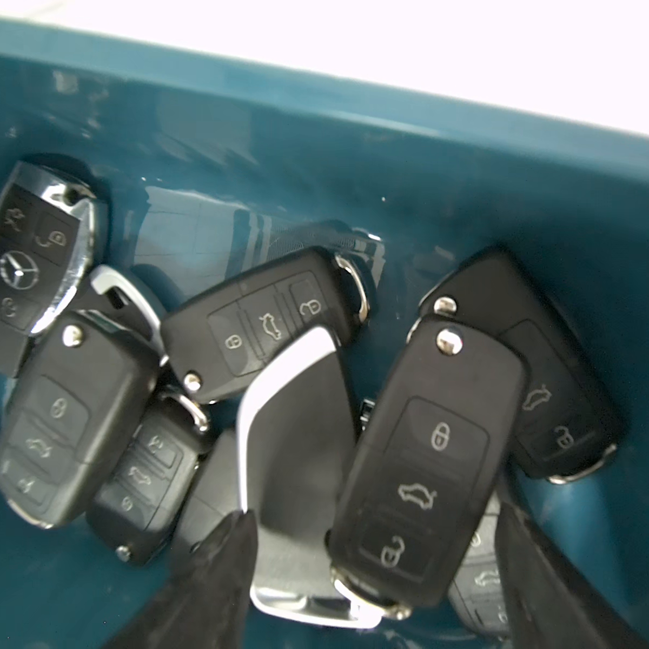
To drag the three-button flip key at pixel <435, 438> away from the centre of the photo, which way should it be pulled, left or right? Right.
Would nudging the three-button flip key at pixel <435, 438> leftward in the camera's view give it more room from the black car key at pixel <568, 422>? Yes.
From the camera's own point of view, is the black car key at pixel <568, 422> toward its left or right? Right.
